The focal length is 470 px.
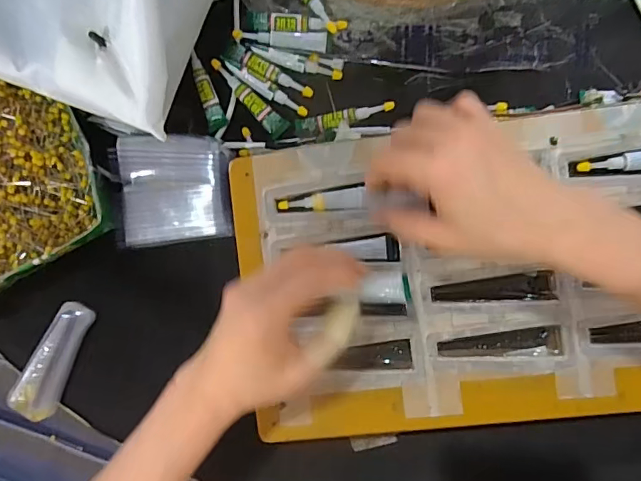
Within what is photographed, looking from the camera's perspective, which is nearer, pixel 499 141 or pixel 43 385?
pixel 499 141

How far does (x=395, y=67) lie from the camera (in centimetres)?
41.0

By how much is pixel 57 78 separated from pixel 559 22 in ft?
1.33

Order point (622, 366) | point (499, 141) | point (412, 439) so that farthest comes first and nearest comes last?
point (412, 439), point (622, 366), point (499, 141)

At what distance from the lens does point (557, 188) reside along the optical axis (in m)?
0.27

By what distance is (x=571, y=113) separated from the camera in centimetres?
36.2

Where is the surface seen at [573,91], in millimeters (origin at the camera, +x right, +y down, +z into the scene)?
(210, -123, 396)

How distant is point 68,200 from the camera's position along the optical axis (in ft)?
1.36

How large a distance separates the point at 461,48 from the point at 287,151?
0.581 feet

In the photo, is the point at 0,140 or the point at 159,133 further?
the point at 0,140

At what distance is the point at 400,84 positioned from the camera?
411 millimetres

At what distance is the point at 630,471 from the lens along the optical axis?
37.9 cm

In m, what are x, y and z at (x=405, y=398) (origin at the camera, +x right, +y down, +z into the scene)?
(0.065, 0.121, 0.360)

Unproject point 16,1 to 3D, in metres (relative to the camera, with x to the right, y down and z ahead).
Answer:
(-0.224, -0.176, 0.348)

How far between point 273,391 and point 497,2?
36.5cm

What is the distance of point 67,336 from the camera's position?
1.354 ft

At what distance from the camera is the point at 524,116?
366mm

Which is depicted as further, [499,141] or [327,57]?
[327,57]

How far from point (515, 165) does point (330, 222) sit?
0.15 m

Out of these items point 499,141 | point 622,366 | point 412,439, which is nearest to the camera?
point 499,141

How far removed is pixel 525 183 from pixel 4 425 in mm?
723

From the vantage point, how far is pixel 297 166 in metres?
0.38

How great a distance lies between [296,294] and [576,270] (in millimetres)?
158
